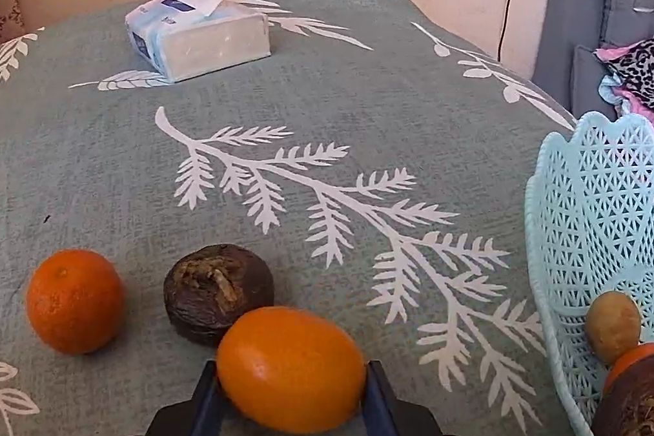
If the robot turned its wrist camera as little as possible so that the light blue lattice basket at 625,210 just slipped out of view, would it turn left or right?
Left.

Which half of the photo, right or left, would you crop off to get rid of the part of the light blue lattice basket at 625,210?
Right.

